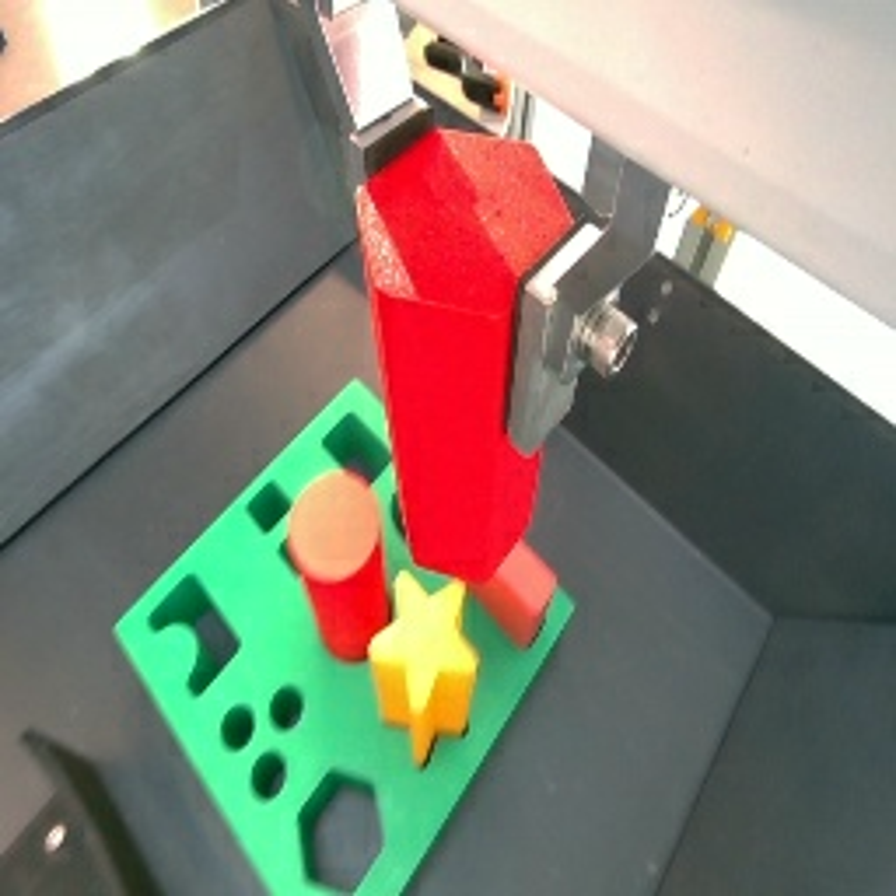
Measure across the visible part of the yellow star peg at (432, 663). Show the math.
Actual size ≈ 5.4 cm
Endpoints: (376, 675), (476, 655)
Apparent size = √((476 − 376)² + (675 − 655)²) = 102 px
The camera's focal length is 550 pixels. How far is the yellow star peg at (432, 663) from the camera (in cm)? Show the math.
Depth = focal length × actual size ÷ apparent size = 550 × 5.4 ÷ 102 = 29.1 cm
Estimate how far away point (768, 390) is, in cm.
37.6
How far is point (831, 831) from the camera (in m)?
0.318
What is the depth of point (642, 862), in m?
0.365
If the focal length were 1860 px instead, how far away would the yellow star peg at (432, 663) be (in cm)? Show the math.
Depth = focal length × actual size ÷ apparent size = 1860 × 5.4 ÷ 102 = 98.5 cm
